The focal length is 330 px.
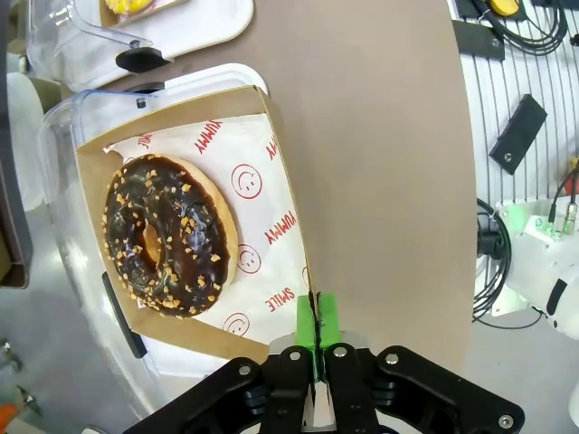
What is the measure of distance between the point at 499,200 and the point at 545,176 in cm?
13.9

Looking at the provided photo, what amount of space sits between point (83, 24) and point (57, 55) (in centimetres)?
6.0

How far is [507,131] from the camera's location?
1.670ft

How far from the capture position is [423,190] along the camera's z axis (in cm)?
40.5

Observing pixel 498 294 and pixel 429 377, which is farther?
pixel 498 294

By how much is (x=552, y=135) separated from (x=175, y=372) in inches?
34.20

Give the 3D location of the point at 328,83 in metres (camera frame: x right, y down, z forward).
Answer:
(0.056, -0.172, 0.376)

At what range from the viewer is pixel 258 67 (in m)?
0.371

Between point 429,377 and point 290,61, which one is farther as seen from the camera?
point 290,61

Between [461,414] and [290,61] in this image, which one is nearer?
[461,414]

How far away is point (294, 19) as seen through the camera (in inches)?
13.98

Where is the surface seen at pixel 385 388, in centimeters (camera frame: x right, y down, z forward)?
(3.2, 5.2, 9.1)

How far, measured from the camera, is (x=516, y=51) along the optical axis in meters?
0.465

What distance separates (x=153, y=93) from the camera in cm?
36.3

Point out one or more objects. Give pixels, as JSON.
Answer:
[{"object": "chocolate donut", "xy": [169, 235]}]

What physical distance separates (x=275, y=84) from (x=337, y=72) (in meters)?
0.079

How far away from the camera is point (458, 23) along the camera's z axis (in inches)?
17.76

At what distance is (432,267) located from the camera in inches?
16.93
